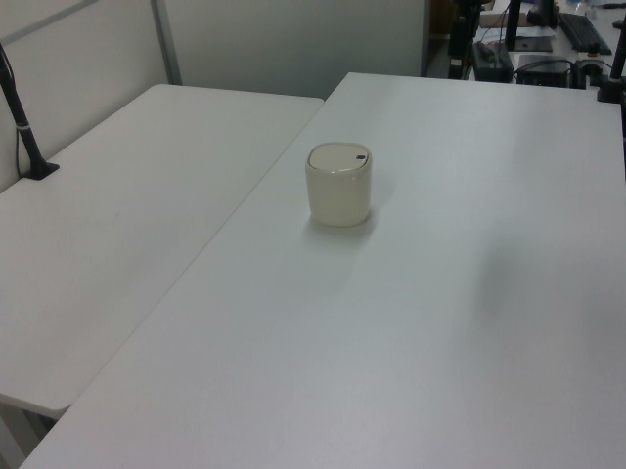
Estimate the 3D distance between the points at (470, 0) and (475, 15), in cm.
5.6
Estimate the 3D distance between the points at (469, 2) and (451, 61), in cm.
9.2
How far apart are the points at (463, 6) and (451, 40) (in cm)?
5.5
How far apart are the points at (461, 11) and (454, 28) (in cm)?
3.6
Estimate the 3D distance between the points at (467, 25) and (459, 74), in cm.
8.7
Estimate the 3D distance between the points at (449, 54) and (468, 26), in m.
0.05
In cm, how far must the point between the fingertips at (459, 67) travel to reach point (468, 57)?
4.4
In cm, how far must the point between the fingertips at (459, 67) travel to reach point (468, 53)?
4.5
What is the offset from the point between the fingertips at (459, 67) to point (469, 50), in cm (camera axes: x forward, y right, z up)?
2.0, 2.2, 3.6
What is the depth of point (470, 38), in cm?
94.1
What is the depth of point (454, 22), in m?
0.91
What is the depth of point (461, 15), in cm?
93.0
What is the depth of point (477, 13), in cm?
96.2
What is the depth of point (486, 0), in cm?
91.6
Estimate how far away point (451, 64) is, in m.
0.97
